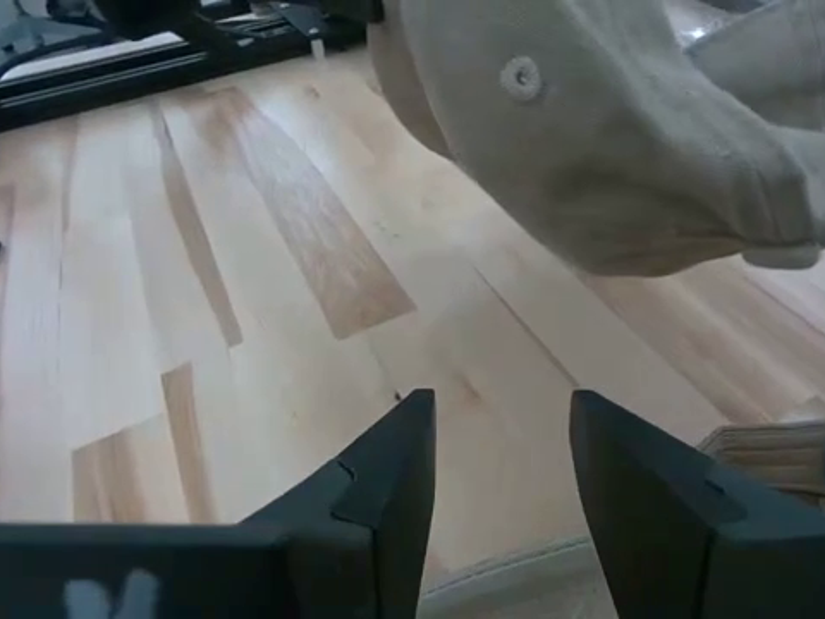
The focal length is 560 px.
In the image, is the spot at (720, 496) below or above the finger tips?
The spot at (720, 496) appears below the finger tips in the image.
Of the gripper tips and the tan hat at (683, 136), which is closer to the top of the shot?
The tan hat at (683, 136) is closer to the top edge than the gripper tips.
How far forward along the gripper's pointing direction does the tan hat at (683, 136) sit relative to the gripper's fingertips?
Roughly 3.0 cm ahead of the tips.
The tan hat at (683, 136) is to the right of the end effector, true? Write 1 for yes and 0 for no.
1
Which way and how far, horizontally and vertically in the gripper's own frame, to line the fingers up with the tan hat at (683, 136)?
You'd move 4.0 cm to the right and 4.9 cm up.
